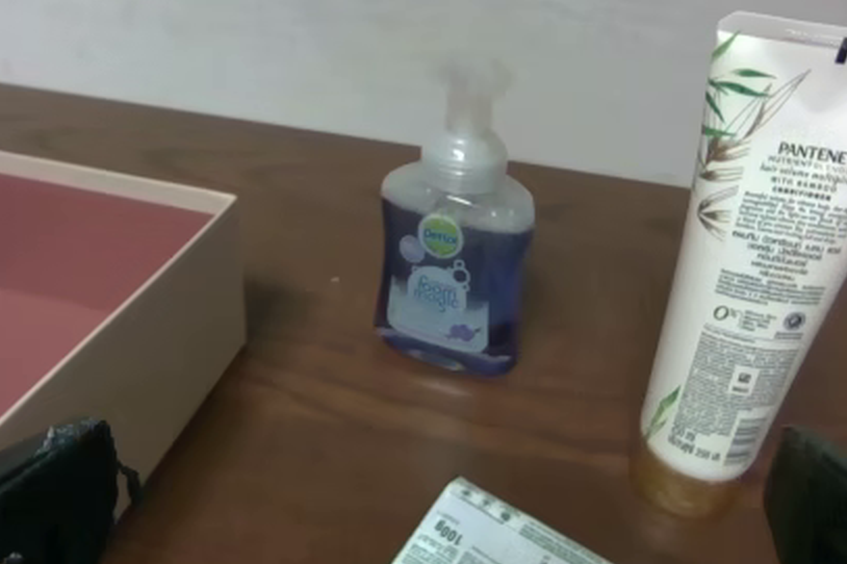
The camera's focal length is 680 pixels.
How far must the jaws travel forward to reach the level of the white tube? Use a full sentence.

For the fingertips to be even with the white tube, the arm must advance 14.6 cm.

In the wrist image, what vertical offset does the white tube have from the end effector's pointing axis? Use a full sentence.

Seen from the wrist camera, the white tube sits off the gripper axis vertically, at 2.1 cm up.

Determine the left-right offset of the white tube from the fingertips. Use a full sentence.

The side offset from the fingertips to the white tube works out to 12.7 cm right.

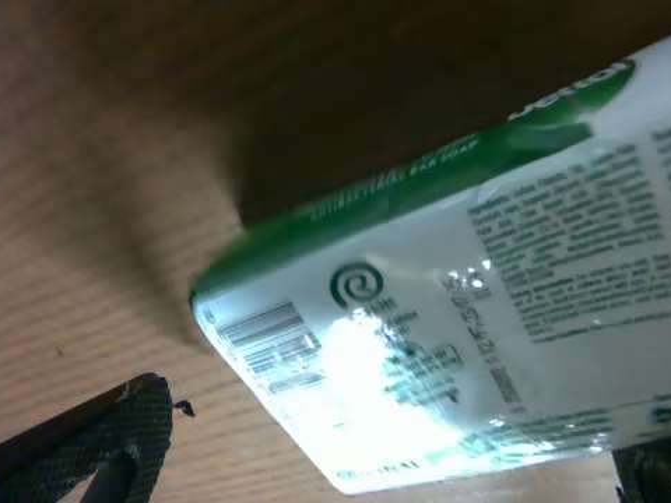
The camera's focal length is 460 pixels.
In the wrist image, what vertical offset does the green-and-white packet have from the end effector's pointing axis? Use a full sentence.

Seen from the wrist camera, the green-and-white packet sits off the gripper axis vertically, at 3.9 cm up.

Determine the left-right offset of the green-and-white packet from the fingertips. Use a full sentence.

The side offset from the fingertips to the green-and-white packet works out to 2.3 cm right.

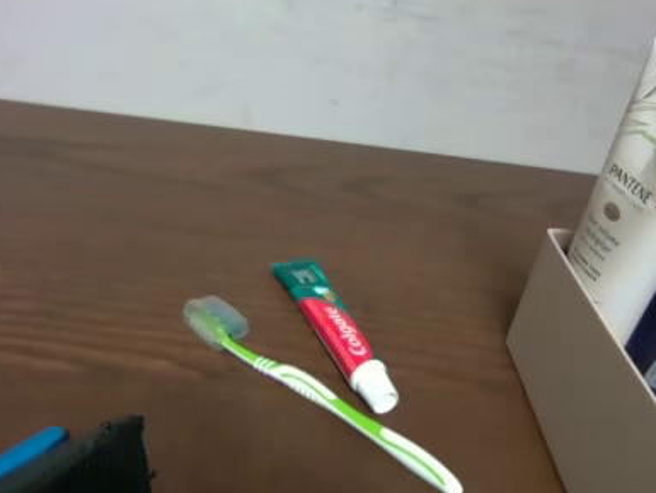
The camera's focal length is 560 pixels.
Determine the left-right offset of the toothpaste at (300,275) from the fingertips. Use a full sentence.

The side offset from the fingertips to the toothpaste works out to 6.8 cm left.

